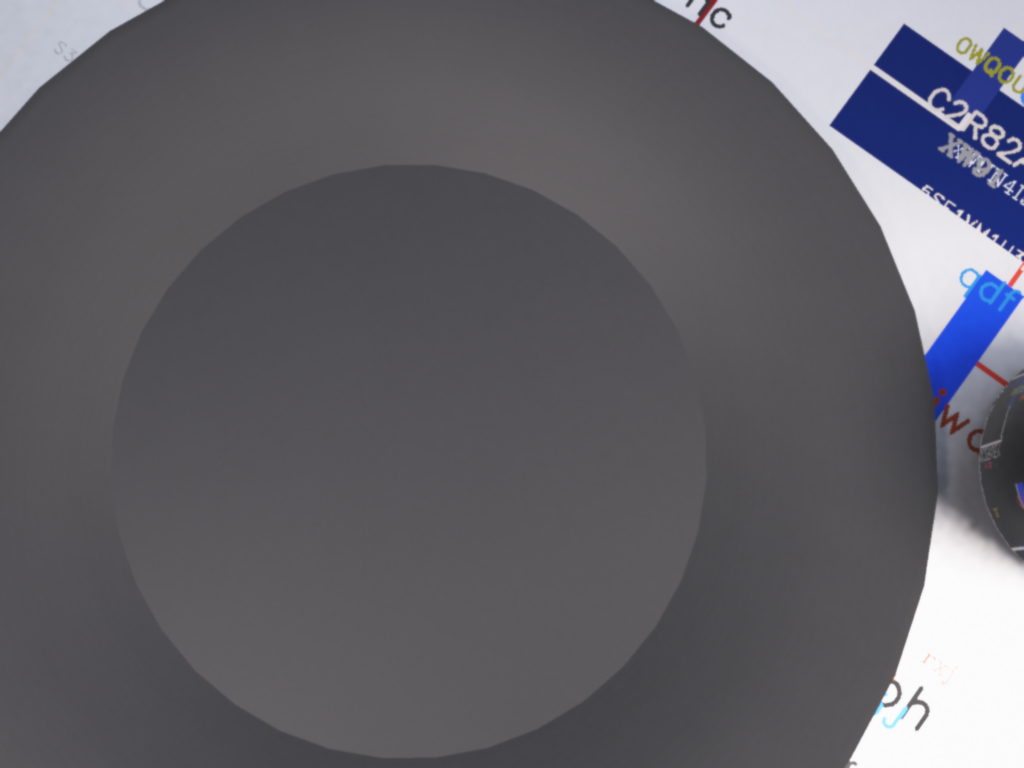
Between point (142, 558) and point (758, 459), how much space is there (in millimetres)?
160

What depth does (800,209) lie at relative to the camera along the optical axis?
1.460 feet

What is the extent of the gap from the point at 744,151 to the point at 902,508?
10.0 centimetres

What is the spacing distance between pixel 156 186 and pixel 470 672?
0.150m

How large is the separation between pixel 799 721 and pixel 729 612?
0.032 metres

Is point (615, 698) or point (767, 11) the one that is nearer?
point (615, 698)

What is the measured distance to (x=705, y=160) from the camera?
1.474 feet

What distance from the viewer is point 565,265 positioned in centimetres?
45.5

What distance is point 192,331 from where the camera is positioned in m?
0.453

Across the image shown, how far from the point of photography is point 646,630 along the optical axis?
44.3 centimetres

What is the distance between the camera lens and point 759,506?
1.452 ft

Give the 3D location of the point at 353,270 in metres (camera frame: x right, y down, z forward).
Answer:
(-0.042, -0.030, 0.455)

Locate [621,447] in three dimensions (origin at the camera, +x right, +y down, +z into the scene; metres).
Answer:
(0.028, 0.016, 0.449)

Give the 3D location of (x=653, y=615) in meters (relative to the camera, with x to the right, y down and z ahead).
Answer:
(0.036, 0.059, 0.443)

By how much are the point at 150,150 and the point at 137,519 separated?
0.315 ft

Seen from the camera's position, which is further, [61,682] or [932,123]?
[932,123]

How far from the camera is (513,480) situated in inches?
17.63

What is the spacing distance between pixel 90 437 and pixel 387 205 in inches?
3.86

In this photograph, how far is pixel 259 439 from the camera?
449 mm

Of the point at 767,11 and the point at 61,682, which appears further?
the point at 767,11

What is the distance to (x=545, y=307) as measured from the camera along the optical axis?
17.85 inches
